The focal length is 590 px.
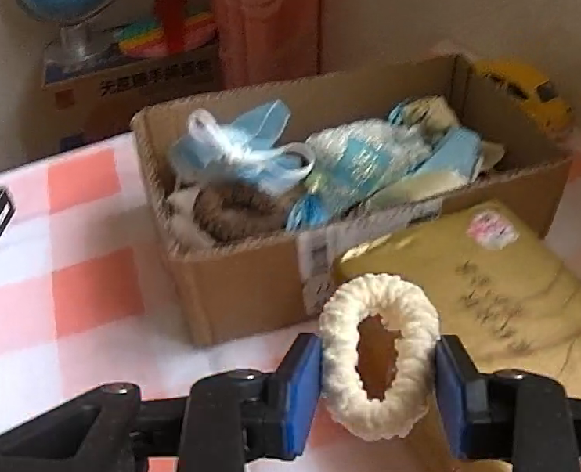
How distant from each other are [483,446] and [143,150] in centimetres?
25.7

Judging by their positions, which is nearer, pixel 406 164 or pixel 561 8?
pixel 406 164

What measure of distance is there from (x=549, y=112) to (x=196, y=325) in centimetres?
31.0

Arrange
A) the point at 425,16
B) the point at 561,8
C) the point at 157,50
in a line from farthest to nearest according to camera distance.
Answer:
the point at 157,50 → the point at 425,16 → the point at 561,8

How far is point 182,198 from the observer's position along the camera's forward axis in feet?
1.027

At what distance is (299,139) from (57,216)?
0.583 ft

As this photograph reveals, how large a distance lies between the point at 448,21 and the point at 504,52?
3.90 inches

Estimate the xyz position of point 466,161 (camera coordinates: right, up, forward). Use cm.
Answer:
(10.2, 4.4, 32.9)

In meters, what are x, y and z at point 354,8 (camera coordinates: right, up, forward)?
(0.084, 0.321, 0.776)

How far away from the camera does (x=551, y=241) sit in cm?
33.8

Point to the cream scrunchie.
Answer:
(377, 356)

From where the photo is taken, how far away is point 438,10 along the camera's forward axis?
58.3cm

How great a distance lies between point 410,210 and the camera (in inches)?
10.83

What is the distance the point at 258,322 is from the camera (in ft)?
0.970

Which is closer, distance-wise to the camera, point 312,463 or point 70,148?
point 312,463

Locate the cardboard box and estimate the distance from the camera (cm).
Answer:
[354, 185], 31.2 cm

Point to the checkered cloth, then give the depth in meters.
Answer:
(72,278), 0.344 meters

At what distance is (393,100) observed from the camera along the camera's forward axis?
1.279ft

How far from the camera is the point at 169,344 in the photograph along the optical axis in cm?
30.4

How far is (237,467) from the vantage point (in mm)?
76
